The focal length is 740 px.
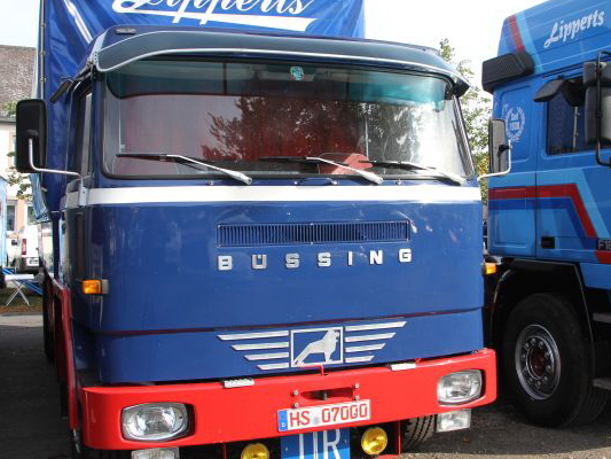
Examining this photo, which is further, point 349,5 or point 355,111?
point 349,5

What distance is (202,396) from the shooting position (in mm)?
3675

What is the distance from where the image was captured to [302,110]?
4.11 metres

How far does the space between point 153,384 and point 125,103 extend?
56.7 inches

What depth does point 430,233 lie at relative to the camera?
4.14 metres

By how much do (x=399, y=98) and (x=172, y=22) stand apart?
2.36 m

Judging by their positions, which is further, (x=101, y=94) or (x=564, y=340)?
(x=564, y=340)

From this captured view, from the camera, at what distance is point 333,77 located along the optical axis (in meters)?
4.18

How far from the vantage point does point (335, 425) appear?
388 cm

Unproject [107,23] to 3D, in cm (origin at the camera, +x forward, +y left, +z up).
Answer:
(583, 155, 161)

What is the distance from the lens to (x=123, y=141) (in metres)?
3.81

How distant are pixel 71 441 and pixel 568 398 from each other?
3.47 m

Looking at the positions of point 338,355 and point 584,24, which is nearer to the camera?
point 338,355

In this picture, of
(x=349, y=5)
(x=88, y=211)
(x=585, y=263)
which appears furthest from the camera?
(x=349, y=5)

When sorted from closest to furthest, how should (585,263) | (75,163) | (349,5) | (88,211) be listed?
1. (88,211)
2. (75,163)
3. (585,263)
4. (349,5)

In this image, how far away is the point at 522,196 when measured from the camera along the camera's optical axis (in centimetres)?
616

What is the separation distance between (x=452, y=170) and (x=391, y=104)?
0.53 meters

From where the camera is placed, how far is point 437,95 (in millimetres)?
4409

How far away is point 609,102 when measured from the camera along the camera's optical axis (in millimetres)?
4924

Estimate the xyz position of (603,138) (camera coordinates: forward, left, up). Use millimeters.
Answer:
(4936, -2036, 623)

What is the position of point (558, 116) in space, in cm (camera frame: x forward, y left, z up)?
(577, -202, 90)

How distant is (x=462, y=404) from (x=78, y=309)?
2236mm

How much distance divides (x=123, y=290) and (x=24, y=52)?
3867cm
